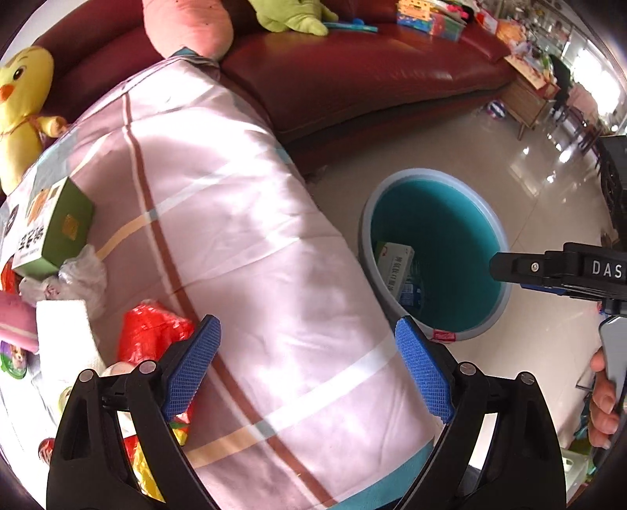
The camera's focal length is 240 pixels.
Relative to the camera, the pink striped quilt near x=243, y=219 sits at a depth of 187 millimetres.
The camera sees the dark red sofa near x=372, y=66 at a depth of 469 millimetres.
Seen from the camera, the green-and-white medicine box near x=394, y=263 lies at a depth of 416 millimetres.
